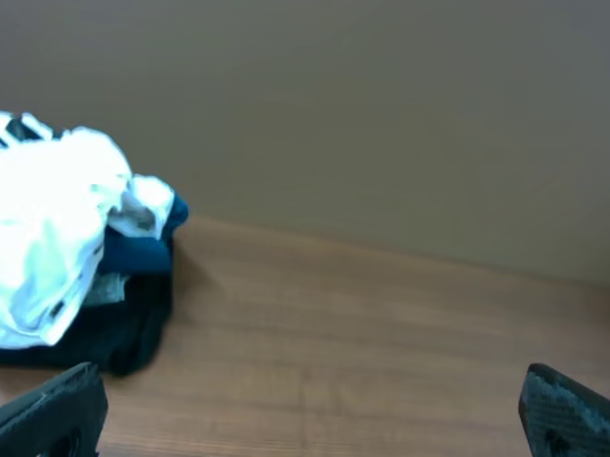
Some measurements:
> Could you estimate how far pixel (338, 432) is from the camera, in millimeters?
366
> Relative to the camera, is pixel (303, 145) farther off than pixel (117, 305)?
yes
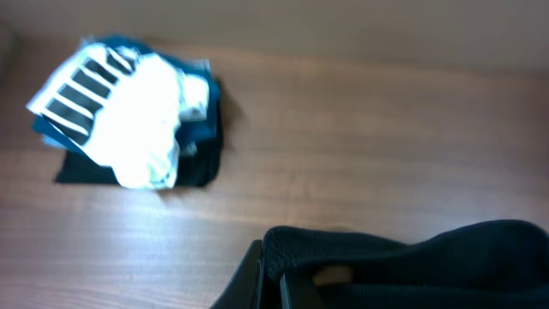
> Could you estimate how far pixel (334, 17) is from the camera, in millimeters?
530
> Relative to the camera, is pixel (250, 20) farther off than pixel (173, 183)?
yes
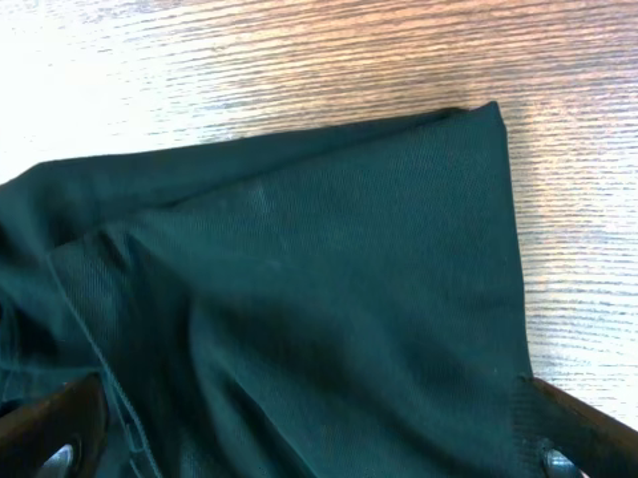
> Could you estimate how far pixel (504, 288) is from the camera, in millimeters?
164
